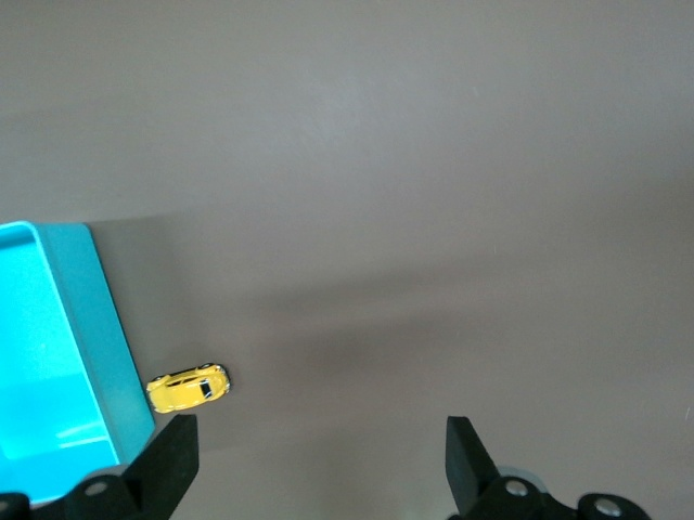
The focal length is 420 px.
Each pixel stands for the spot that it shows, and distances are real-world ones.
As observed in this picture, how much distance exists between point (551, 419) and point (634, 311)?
18.5 centimetres

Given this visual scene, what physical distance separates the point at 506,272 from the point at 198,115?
0.433 meters

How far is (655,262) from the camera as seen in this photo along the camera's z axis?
540 mm

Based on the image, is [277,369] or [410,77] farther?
[277,369]

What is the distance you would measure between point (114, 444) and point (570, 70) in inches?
27.49

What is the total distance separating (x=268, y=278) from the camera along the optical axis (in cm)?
54.8

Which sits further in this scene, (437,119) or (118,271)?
(118,271)

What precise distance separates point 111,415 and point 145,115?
36.3cm

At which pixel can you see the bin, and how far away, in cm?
[103, 325], 51.9 cm

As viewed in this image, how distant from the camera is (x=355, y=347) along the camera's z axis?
1.854ft

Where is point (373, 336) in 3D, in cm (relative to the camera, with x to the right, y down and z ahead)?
(3.1, 9.6, 56.2)

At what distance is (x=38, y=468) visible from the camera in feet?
1.933

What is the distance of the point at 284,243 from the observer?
538 mm

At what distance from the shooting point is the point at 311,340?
56.4 centimetres

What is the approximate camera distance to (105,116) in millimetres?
510

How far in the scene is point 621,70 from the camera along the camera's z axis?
49.5 centimetres

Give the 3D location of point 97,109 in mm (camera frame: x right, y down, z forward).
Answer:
(-309, -189, 508)
